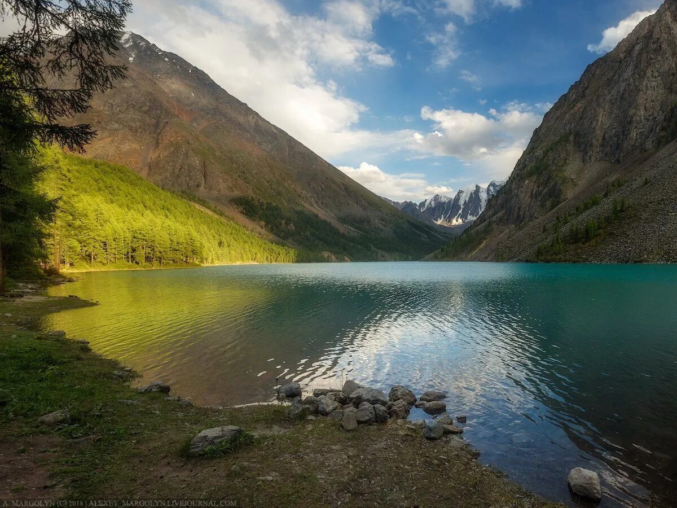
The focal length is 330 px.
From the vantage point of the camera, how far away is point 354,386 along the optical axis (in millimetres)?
18094

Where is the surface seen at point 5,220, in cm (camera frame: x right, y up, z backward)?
(-3831, 387, -3769)

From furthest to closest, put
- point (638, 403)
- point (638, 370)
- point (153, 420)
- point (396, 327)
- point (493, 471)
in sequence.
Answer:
point (396, 327)
point (638, 370)
point (638, 403)
point (153, 420)
point (493, 471)

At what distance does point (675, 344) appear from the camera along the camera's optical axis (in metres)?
24.7

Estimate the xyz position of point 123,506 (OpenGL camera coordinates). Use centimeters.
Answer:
(-481, -563, -732)

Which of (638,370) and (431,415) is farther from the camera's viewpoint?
(638,370)

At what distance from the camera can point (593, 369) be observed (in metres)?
20.4

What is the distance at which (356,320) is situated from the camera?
36625 millimetres

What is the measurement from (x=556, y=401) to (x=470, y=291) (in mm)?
46153

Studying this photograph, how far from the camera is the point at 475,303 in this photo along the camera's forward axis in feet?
155

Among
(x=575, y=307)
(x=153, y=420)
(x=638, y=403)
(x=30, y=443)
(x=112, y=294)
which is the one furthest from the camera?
(x=112, y=294)

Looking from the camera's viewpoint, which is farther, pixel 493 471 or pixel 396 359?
pixel 396 359

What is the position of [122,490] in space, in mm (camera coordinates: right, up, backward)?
(-5226, -5703, -7902)

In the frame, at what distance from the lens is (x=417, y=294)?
57625 millimetres

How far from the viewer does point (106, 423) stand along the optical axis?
1169 centimetres

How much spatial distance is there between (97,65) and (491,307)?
149 ft

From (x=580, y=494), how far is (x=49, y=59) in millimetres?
24098

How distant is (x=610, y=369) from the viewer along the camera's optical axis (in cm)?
2014

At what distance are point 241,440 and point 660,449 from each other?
14989mm

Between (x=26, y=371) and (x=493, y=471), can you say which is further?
(x=26, y=371)

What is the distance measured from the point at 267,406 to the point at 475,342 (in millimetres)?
18705

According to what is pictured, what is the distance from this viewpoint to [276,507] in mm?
7934

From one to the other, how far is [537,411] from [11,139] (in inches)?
1008
